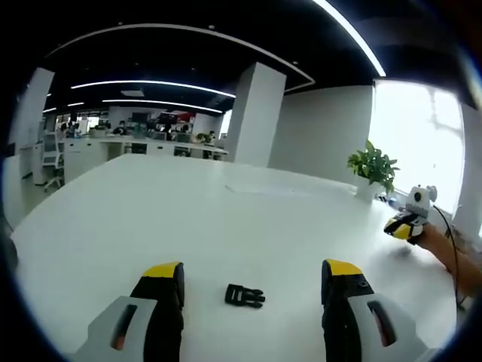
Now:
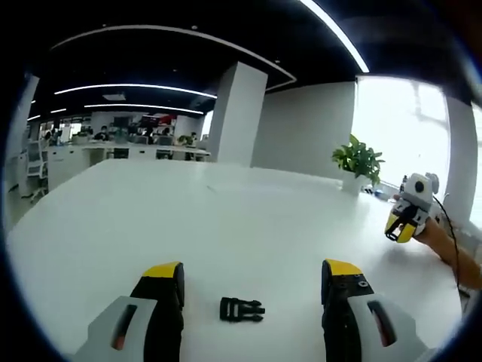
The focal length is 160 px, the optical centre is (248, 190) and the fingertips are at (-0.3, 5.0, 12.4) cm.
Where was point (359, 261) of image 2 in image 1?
[365, 264]
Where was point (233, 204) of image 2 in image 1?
[248, 203]
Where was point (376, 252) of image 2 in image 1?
[383, 257]
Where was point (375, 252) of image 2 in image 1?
[382, 257]
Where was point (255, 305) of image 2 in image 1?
[257, 294]
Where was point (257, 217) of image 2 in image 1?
[269, 218]
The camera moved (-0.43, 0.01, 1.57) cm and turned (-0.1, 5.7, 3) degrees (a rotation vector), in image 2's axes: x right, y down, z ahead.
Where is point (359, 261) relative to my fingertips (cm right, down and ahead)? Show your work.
Match in image 1: (365, 264)
Lens distortion: too large to triangulate
Depth ≈ 16.5 cm
Right of the camera ≈ 15.4 cm
Down from the camera ≈ 9.8 cm
From the fingertips = (right, down, depth) − fingertips = (15.4, 9.8, 16.5) − (-0.3, 5.0, 12.4) = (15.7, 4.8, 4.1) cm
If I closed now, would that point be between the fingertips? no
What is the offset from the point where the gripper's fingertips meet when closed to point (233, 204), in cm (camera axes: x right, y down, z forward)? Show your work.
Match in image 1: (248, 203)
Lens distortion: small
Corrected for the turn = (248, 203) rotated by (0.1, -5.7, -3) degrees = (233, 203)
Disparity in y = 203 − 204 = -1 px, too small to triangulate
Depth ≈ 31.5 cm
Right of the camera = (x − centre x) × depth ÷ focal length = (233 − 248) × 31.5 ÷ 160 = -3.0 cm
Down from the camera = (y − centre y) × depth ÷ focal length = (204 − 190) × 31.5 ÷ 160 = 2.8 cm
From the fingertips = (right, down, depth) − fingertips = (-3.0, 2.8, 31.5) − (-0.3, 5.0, 12.4) = (-2.7, -2.2, 19.1) cm
If I closed now, would that point be between the fingertips? no
